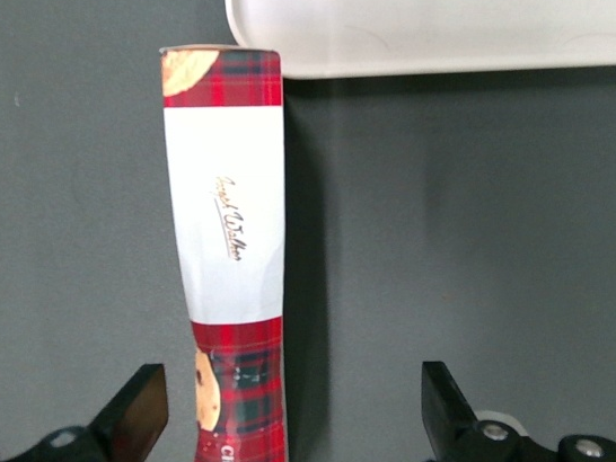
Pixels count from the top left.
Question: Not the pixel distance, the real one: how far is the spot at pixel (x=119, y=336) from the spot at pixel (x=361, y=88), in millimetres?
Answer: 184 millimetres

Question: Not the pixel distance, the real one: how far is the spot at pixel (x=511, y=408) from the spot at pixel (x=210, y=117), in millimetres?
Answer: 228 millimetres

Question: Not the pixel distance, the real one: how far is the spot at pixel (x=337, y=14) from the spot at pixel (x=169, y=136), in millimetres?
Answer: 116 millimetres

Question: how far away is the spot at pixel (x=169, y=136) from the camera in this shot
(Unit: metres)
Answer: 0.14 metres

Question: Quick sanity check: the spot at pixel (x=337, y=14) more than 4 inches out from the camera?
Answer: yes

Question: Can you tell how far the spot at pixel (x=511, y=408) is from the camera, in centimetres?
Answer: 25 centimetres

